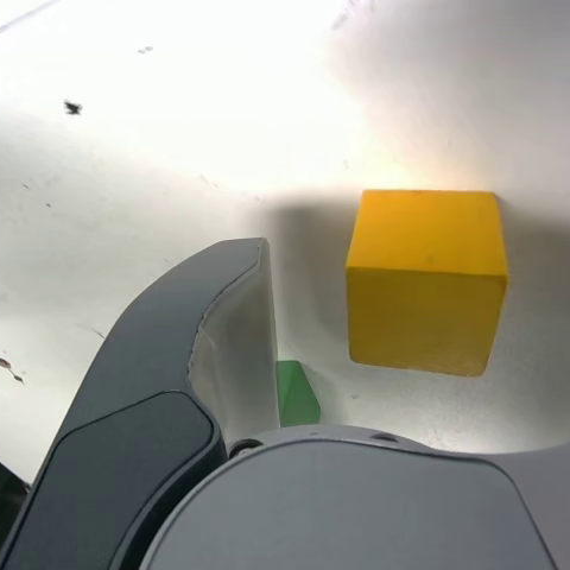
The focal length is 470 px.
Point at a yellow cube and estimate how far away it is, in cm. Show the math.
Location: (426, 264)
Endpoints: (346, 279), (506, 285)
Apparent span = sqrt((506 - 346)^2 + (285 - 279)^2) = 160 px
Real span ≈ 3.6 cm
Distance from the camera = focal length * real span / apparent span = 470 * 3.6 / 160 = 10.6 cm
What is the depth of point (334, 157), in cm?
14.6
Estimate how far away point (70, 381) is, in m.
0.298
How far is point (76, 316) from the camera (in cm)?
24.7
